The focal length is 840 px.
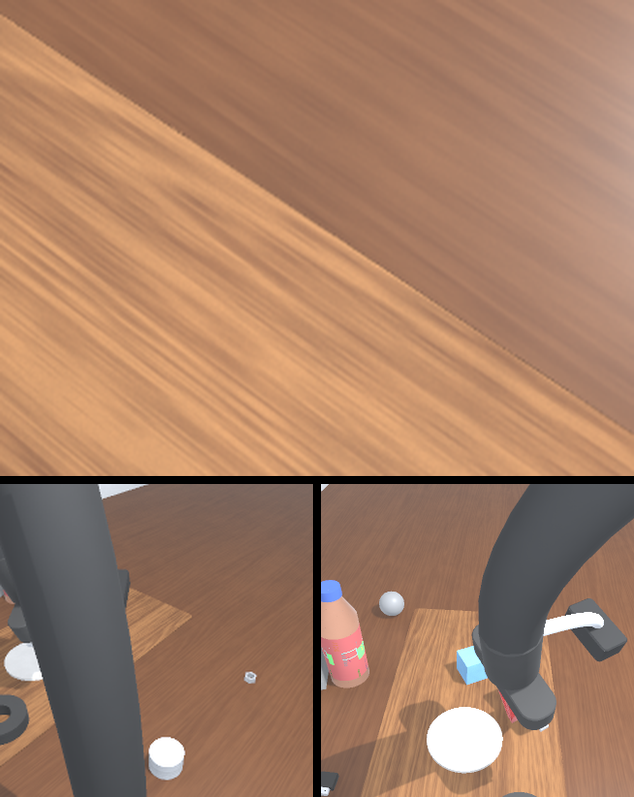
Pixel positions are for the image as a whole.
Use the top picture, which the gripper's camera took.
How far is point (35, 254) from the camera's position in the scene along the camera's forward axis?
0.18 metres

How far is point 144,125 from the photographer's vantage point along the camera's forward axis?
17.6 centimetres

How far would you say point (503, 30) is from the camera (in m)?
0.15

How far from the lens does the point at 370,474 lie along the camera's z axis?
0.15m

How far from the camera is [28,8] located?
0.19 m

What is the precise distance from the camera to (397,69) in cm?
16.0
